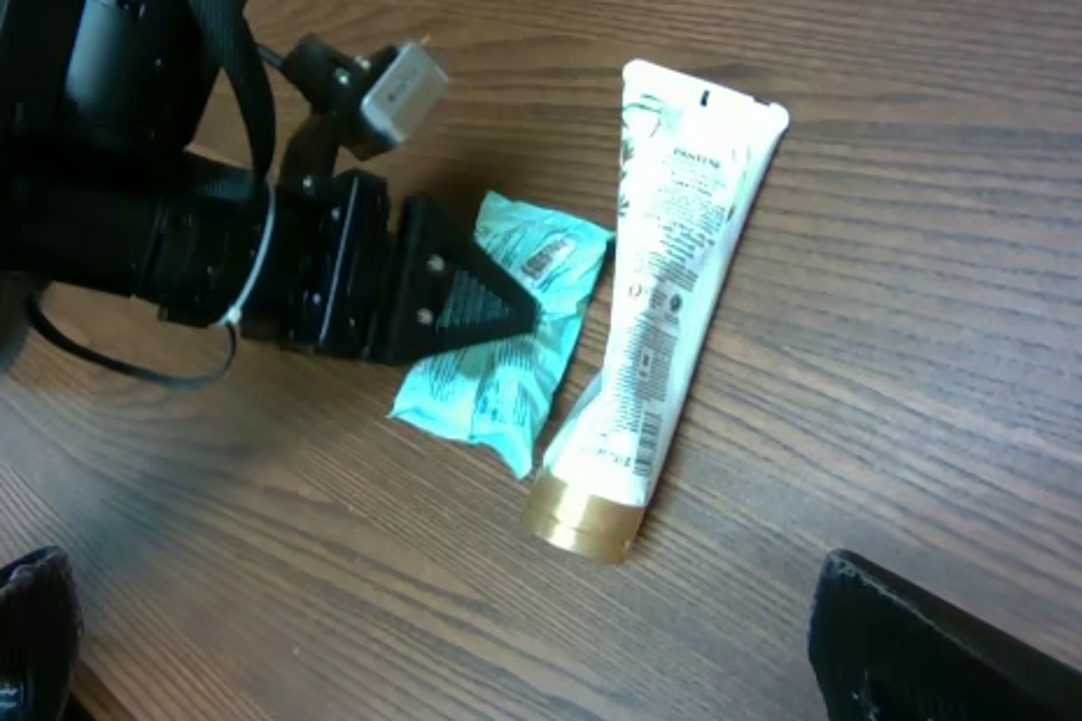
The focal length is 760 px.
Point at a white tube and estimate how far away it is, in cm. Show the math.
Location: (705, 131)
Opposite edges: (563, 548), (710, 85)
Size in the image = sqrt((710 - 563)**2 + (548 - 85)**2) = 486 px
Physical size ~ 20.3 cm
Depth = focal length * physical size / size in the image = 760 * 20.3 / 486 = 31.7 cm
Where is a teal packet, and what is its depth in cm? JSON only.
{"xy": [476, 395], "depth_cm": 35.2}
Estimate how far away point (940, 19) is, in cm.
31.6
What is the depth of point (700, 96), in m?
0.319
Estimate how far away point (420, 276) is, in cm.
28.7
